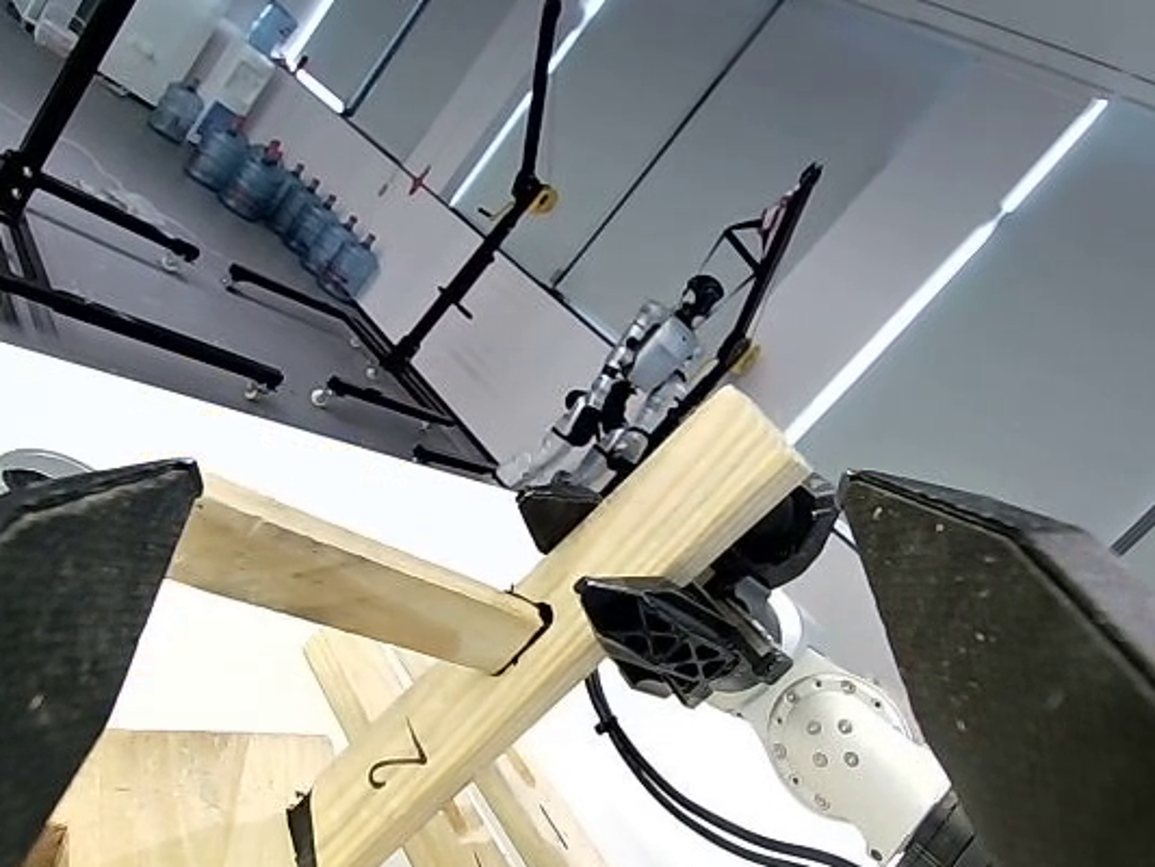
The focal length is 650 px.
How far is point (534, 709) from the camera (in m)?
0.218
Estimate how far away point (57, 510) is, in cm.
6.6
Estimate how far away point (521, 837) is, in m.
0.343
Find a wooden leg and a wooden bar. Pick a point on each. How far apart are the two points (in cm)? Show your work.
Wooden leg: at (724, 469), depth: about 19.9 cm
Wooden bar: at (254, 549), depth: about 16.3 cm
Difference in the image plane: about 12.8 cm
Depth difference = 19.9 - 16.3 = 3.6 cm
Distance = sqrt(difference in the image plane^2 + depth difference^2) = sqrt(12.8^2 + 3.6^2) = 13.3 cm
